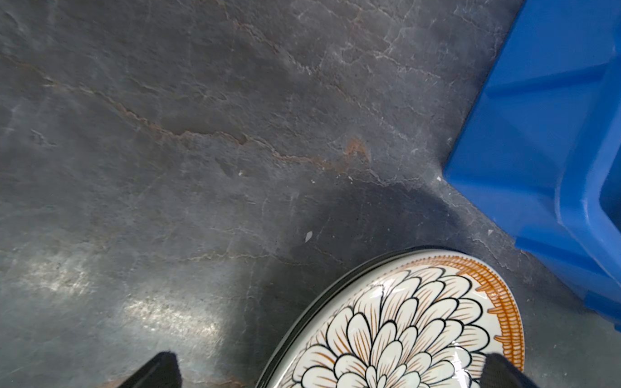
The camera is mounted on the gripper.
Seen from the camera, the point at (593, 232) lies at a depth of 13.1 centimetres.
The picture puts the point at (463, 326) at a depth of 21.7 centimetres.
The point at (487, 162) has a depth from the camera of 18.5 centimetres.
The distance between the lens and the point at (560, 80) is 16.1 centimetres.
